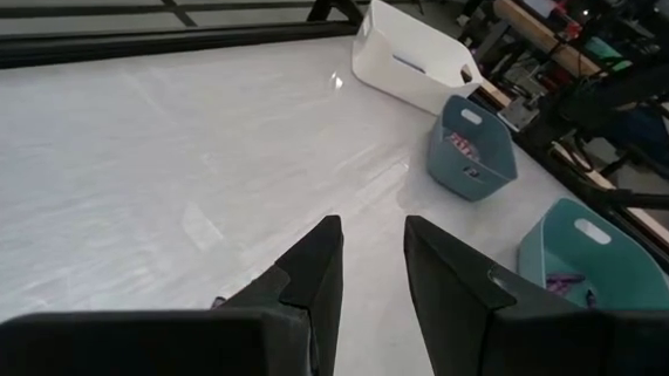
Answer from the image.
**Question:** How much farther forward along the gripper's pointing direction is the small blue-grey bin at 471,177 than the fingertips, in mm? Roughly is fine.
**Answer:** 355

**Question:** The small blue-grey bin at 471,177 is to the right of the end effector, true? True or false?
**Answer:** True

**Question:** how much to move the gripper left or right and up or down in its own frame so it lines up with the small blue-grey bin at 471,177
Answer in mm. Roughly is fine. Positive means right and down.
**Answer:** [158, 121]

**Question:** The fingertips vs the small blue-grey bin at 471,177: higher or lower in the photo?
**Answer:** Lower

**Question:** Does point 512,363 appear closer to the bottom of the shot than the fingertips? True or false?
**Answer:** True

